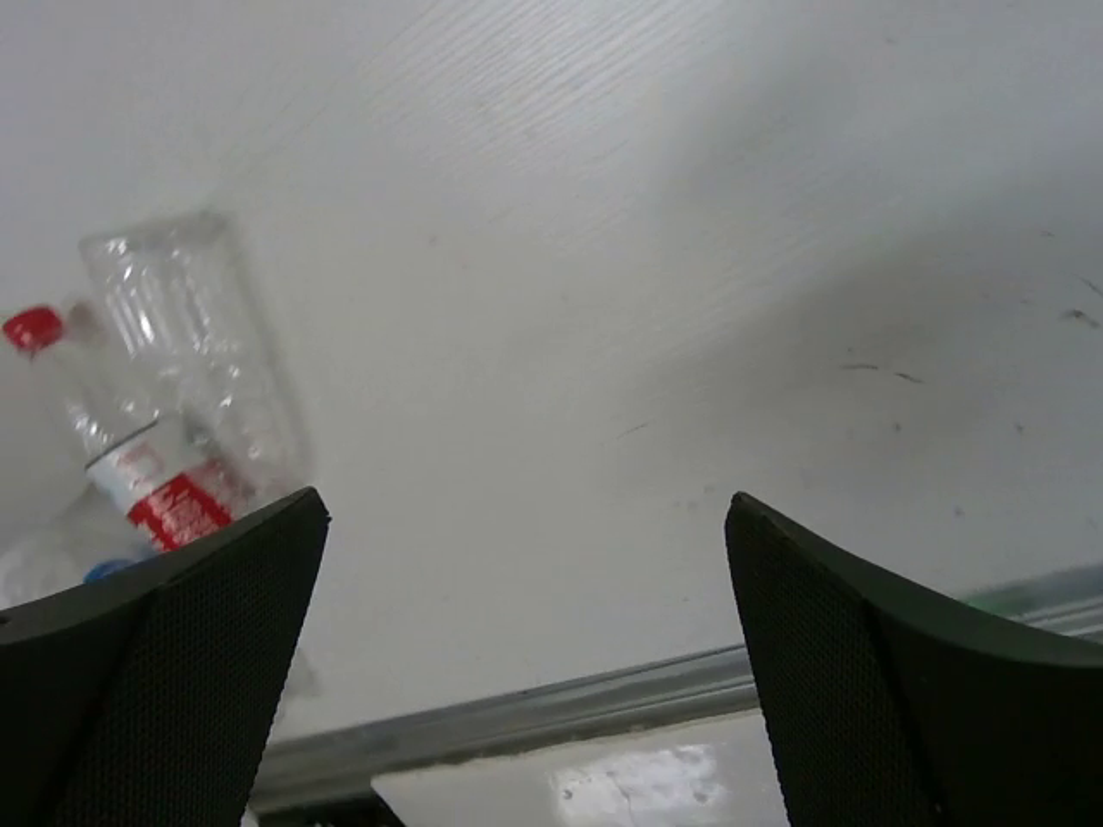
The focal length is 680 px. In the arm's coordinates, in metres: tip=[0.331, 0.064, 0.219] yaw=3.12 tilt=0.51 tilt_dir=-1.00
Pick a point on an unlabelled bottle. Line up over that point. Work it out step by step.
Unlabelled bottle: at (190, 345)
Spot straight below the gripper: (672, 272)
Gap right in the image ≈ -0.310 m
Gap up in the image ≈ -0.074 m
Image right, in the arm's axes = (cos(yaw), sin(yaw)) = (cos(3.12), sin(3.12)) = (-1.000, 0.022)
Image up, in the arm's axes = (-sin(yaw), cos(yaw)) = (-0.022, -1.000)
Move = gap right * image right + gap up * image up = -0.310 * (-1.000, 0.022) + (-0.074) * (-0.022, -1.000) = (0.312, 0.067) m
Target = tip + move = (0.331, 0.064) + (0.312, 0.067) = (0.643, 0.131) m
Distance to move = sqrt(0.312^2 + 0.067^2) = 0.319 m
Lined up before moving (within 0.02 m)? 0.319 >= 0.02, so no
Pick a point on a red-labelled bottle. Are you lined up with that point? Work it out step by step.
Red-labelled bottle: at (147, 474)
Spot straight below the gripper: (672, 272)
Gap right in the image ≈ -0.320 m
Gap up in the image ≈ -0.146 m
Image right, in the arm's axes = (cos(yaw), sin(yaw)) = (cos(3.12), sin(3.12)) = (-1.000, 0.022)
Image up, in the arm's axes = (-sin(yaw), cos(yaw)) = (-0.022, -1.000)
Move = gap right * image right + gap up * image up = -0.320 * (-1.000, 0.022) + (-0.146) * (-0.022, -1.000) = (0.323, 0.139) m
Target = tip + move = (0.331, 0.064) + (0.323, 0.139) = (0.654, 0.203) m
Distance to move = sqrt(0.323^2 + 0.139^2) = 0.352 m
Lined up (within 0.02 m)? 0.352 >= 0.02, so no
